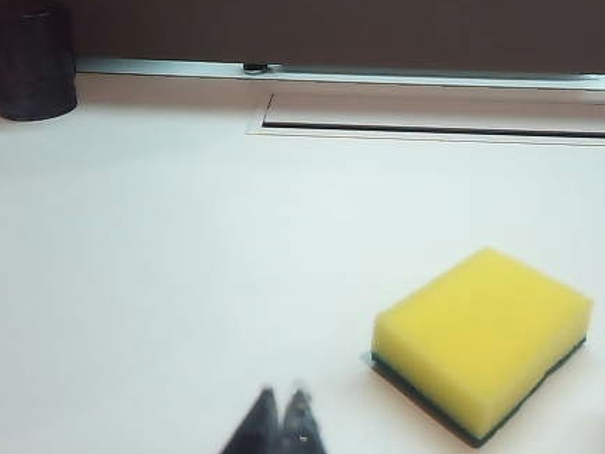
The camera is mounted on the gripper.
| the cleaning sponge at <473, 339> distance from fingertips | 9.0 in |
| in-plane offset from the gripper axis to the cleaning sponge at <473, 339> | right 2.7 in, then down 5.7 in |
